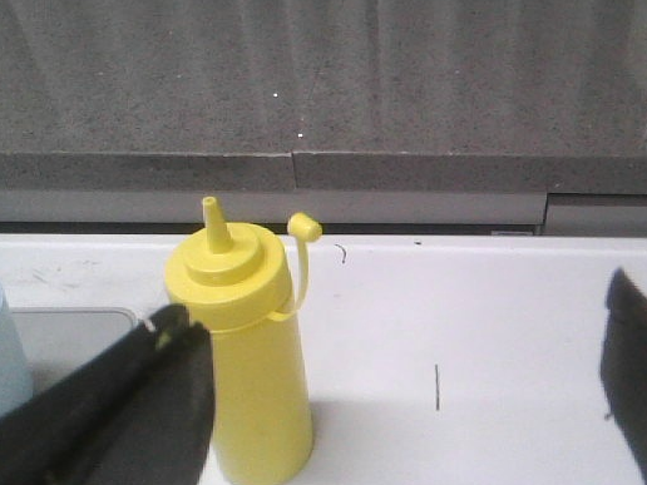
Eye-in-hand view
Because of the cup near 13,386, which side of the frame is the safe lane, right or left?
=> right
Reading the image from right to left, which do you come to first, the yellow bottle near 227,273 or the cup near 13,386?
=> the yellow bottle
